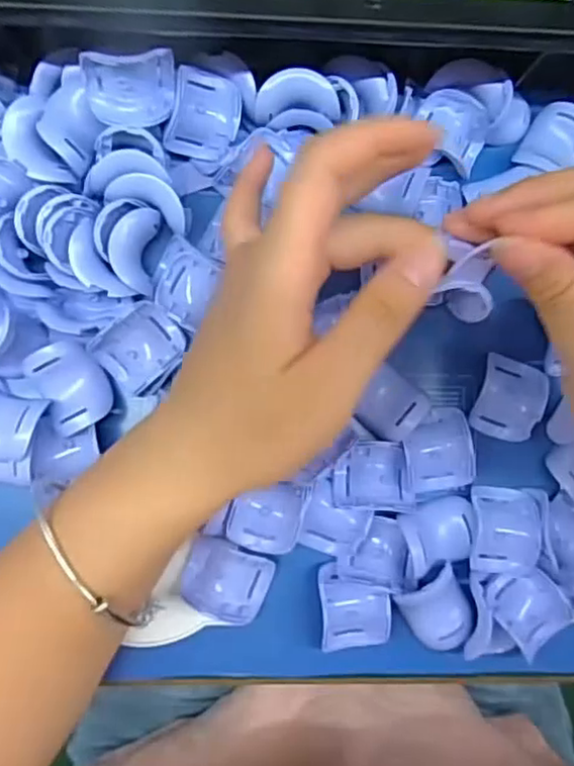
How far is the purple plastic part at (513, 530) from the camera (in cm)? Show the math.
Edges: (504, 487), (504, 573)
Real size: about 3.8 cm
Size in the image = 573 - 487 = 86 px
Focal length: about 660 px
Distance = focal length * real size / size in the image = 660 * 3.8 / 86 = 29.2 cm
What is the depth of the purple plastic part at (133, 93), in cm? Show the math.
Edges: (85, 87), (175, 87)
Real size: about 3.8 cm
Size in the image = 175 - 85 = 90 px
Distance = focal length * real size / size in the image = 660 * 3.8 / 90 = 27.9 cm
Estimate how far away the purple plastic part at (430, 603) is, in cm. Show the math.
Edges: (423, 585), (460, 647)
Real size: about 3.2 cm
Size in the image = sqrt((460 - 423)^2 + (647 - 585)^2) = 72 px
Distance = focal length * real size / size in the image = 660 * 3.2 / 72 = 29.3 cm
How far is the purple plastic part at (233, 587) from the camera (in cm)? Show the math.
Edges: (184, 566), (265, 600)
Real size: about 3.9 cm
Size in the image = sqrt((265 - 184)^2 + (600 - 566)^2) = 88 px
Distance = focal length * real size / size in the image = 660 * 3.9 / 88 = 29.2 cm
